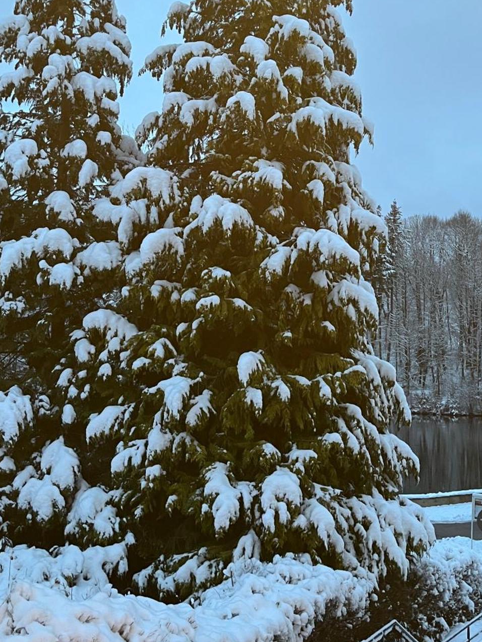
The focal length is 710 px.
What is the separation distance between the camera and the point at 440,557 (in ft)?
37.9

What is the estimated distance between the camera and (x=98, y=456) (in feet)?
35.7

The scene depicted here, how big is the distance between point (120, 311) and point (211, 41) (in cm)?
448

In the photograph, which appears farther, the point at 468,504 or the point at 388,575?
the point at 468,504

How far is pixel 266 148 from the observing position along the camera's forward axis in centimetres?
1020

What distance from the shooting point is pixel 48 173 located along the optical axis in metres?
12.0

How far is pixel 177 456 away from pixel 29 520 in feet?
8.06

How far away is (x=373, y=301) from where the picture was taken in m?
9.38

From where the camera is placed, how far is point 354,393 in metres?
9.95

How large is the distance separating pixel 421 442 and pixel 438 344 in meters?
26.1

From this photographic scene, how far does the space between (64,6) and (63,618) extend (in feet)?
34.9

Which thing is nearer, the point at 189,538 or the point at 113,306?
the point at 189,538

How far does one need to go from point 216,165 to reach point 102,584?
228 inches

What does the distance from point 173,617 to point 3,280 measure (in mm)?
6764

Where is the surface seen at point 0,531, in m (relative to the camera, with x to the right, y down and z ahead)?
(-3.19, 2.78, 9.96)

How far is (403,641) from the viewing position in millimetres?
9355

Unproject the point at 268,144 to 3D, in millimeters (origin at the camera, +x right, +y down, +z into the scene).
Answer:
(401, -2588, 10219)

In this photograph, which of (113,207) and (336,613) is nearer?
(336,613)

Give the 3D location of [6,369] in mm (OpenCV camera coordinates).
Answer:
(-3762, 762, 11777)

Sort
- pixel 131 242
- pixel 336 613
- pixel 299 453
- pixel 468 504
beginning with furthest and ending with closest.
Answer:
pixel 468 504 → pixel 131 242 → pixel 299 453 → pixel 336 613

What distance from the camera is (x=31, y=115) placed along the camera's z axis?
12.4 meters

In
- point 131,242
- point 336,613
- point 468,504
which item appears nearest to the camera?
point 336,613

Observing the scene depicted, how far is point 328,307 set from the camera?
9.39 meters
